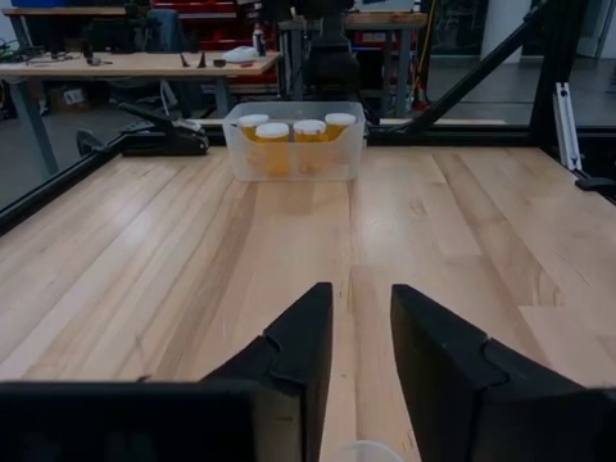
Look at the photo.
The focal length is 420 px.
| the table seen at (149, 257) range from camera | 43 centimeters |
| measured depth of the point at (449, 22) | 458 centimeters |
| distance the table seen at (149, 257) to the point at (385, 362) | 26 centimeters |
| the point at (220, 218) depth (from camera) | 50 centimeters |
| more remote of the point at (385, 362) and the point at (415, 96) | the point at (415, 96) |
